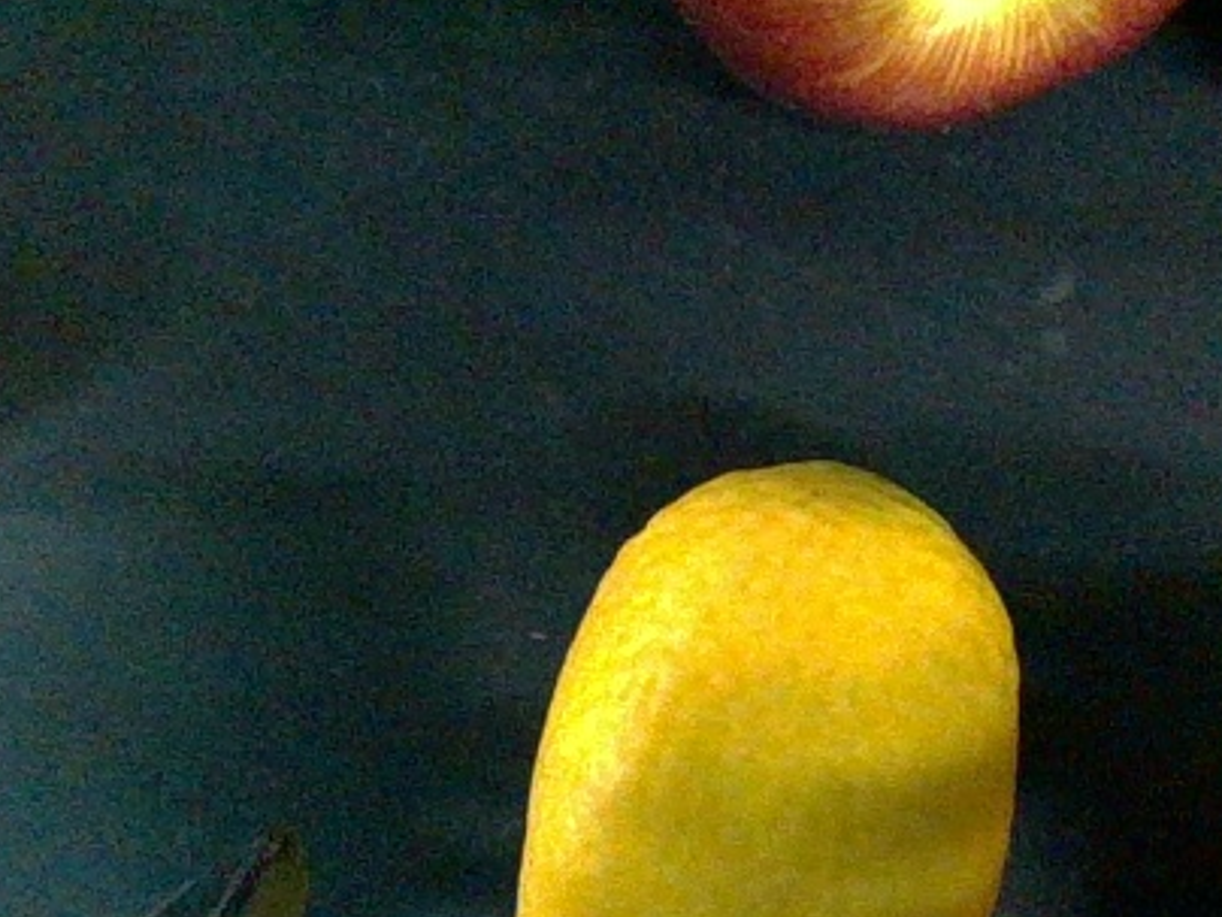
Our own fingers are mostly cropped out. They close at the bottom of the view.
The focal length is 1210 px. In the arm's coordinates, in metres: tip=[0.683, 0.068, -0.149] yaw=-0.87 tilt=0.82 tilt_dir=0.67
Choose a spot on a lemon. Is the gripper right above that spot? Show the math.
Lemon: pixel (763, 836)
Where the gripper would land: (767, 886)
Error right in the image ≈ 0.000 m
Error up in the image ≈ 0.004 m
Image right, in the arm's axes = (cos(yaw), sin(yaw)) = (cos(-0.87), sin(-0.87)) = (0.645, -0.764)
Image up, in the arm's axes = (-sin(yaw), cos(yaw)) = (0.764, 0.645)
Move = error right · image right + error up · image up = 0.000 · (0.645, -0.764) + 0.004 · (0.764, 0.645) = (0.003, 0.003) m
New position = tip + move = (0.683, 0.068) + (0.003, 0.003) = (0.686, 0.071) m
Length of the move = √(0.003² + 0.003²) = 0.004 m
Lined up (within 0.02 m)? 0.004 < 0.02, so yes
